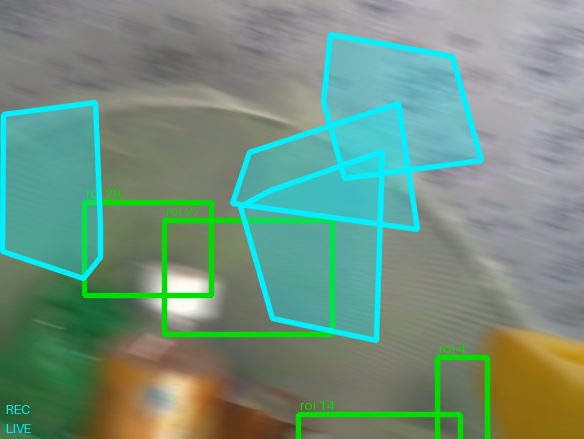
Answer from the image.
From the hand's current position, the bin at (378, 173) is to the right.
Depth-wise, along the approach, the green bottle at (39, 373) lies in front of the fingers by 4.9 inches.
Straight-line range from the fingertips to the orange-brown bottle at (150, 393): 6.1 inches.
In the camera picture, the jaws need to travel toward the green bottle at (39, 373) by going down.
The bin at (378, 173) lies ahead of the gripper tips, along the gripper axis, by 5.8 inches.
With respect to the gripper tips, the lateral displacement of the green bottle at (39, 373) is 3.6 inches left.
